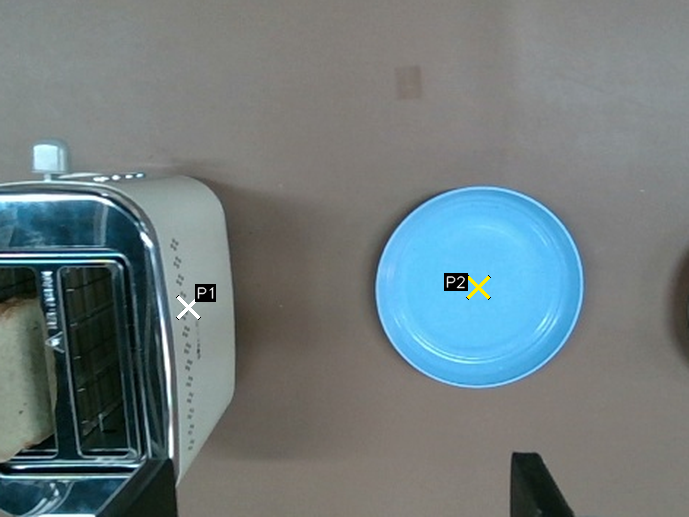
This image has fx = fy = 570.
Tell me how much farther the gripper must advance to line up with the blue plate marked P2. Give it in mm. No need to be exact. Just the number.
395
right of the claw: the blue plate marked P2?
yes
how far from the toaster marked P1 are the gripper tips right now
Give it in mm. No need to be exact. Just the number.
299
